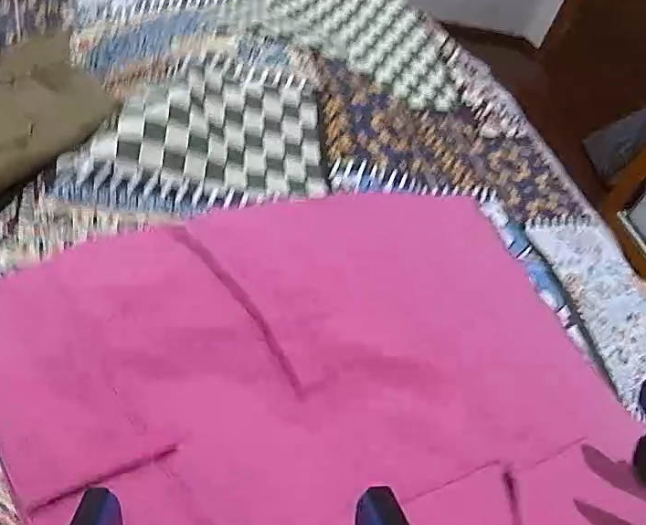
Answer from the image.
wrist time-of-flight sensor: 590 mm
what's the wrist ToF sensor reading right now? 590 mm
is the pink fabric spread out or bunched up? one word spread
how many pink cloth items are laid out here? There is one pink cloth item.
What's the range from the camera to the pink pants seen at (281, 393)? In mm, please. 187 mm
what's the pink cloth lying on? a patchwork quilt
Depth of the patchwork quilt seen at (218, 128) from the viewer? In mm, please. 345 mm
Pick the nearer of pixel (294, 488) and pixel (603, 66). pixel (294, 488)
